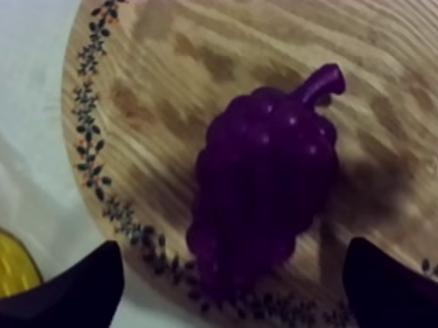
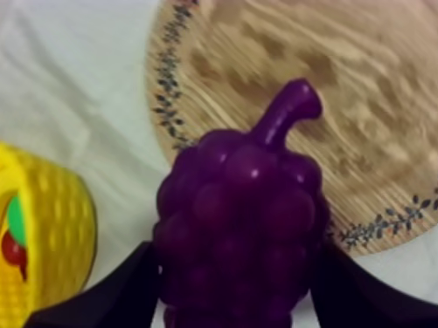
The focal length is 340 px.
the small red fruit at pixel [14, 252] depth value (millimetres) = 314
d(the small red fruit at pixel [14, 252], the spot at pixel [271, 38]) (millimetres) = 344
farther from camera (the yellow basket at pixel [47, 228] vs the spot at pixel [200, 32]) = spot at pixel [200, 32]
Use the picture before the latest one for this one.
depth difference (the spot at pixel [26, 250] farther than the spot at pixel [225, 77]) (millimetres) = 65
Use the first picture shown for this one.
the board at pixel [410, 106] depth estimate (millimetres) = 175
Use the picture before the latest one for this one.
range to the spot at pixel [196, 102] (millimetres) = 208
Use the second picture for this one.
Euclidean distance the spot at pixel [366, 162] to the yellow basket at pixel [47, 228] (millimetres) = 262
